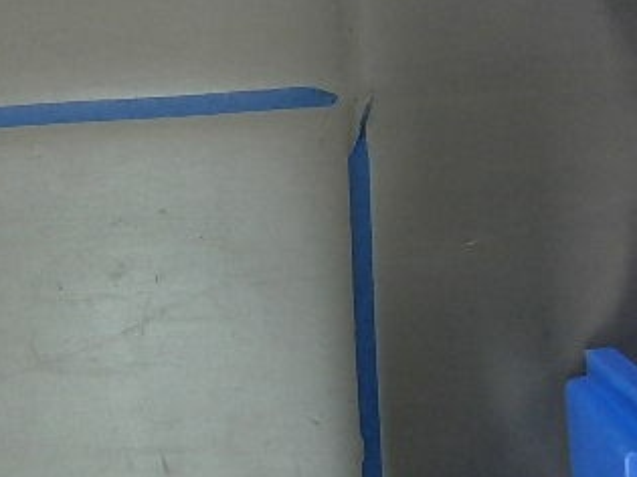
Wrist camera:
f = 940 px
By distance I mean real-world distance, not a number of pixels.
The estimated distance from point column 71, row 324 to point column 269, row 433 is 0.115 meters.
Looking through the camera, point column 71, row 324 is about 0.467 meters away.
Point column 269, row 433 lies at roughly 0.473 meters from the camera.
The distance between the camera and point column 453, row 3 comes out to 0.445 meters.
